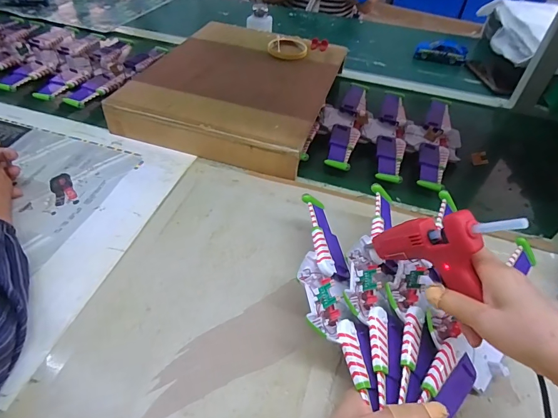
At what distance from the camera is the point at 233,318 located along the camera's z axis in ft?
1.409

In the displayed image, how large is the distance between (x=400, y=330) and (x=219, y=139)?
1.299ft

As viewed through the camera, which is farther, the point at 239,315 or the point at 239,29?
the point at 239,29

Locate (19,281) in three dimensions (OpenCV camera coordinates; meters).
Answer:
(-0.294, 0.082, 0.414)

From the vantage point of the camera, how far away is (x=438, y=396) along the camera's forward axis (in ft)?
1.118

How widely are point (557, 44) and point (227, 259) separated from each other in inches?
30.46

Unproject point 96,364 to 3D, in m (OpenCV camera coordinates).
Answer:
(-0.193, 0.164, 0.386)

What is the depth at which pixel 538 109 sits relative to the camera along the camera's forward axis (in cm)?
83.9

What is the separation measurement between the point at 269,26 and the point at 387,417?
89.8 cm

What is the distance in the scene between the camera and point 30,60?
2.654 ft

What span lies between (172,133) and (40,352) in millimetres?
376

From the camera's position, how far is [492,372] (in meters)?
0.399

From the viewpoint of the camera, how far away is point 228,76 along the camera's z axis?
73.1cm

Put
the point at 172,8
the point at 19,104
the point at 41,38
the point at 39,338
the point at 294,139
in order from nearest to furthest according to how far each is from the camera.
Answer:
the point at 39,338, the point at 294,139, the point at 19,104, the point at 41,38, the point at 172,8

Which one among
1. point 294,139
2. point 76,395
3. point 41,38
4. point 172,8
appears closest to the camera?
point 76,395

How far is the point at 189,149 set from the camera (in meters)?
0.639

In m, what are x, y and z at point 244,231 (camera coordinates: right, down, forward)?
(-0.049, 0.032, 0.532)

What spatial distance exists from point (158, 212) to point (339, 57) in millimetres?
567

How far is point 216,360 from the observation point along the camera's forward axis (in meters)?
0.398

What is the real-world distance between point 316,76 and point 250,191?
30.8 centimetres

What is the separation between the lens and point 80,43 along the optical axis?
89.1 cm

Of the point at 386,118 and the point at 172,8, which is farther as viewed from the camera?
the point at 172,8

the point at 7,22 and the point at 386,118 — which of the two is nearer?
the point at 386,118
